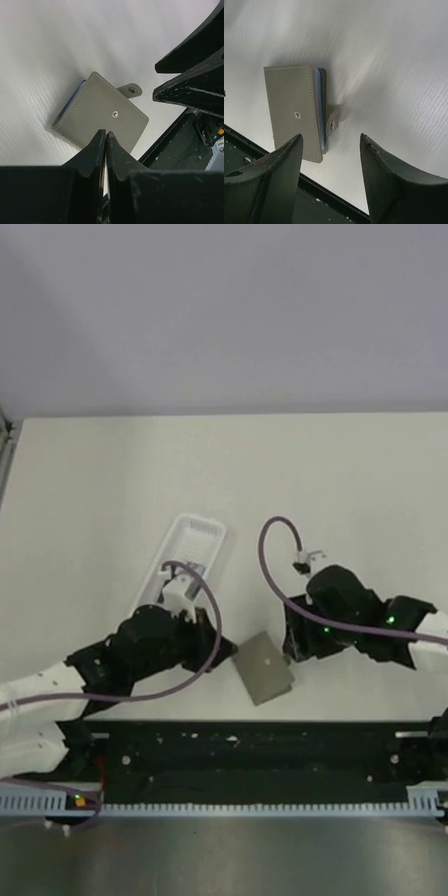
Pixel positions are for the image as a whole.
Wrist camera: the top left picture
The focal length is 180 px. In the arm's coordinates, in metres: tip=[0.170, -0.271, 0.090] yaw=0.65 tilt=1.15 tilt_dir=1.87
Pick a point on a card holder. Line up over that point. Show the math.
Card holder: at (101, 112)
Going straight down, the gripper lands at: (72, 137)
Offset right in the image ≈ 0.029 m
Offset up in the image ≈ 0.028 m
Image right, in the arm's axes = (cos(yaw), sin(yaw)) = (cos(0.65), sin(0.65)) = (0.796, 0.605)
Image up, in the arm's axes = (-sin(yaw), cos(yaw)) = (-0.605, 0.796)
Move = offset right × image right + offset up × image up = 0.029 × (0.796, 0.605) + 0.028 × (-0.605, 0.796) = (0.006, 0.040) m
Goal = tip + move = (0.170, -0.271) + (0.006, 0.040) = (0.176, -0.231) m
Length of the move = √(0.006² + 0.040²) = 0.040 m
Lined up to begin with (within 0.02 m)? 0.040 ≥ 0.02, so no
